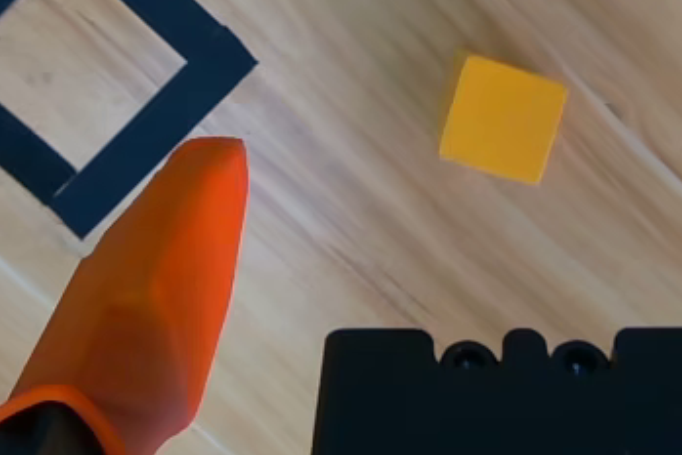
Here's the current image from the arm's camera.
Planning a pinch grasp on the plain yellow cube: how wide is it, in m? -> 0.039
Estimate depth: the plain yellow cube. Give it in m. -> 0.274
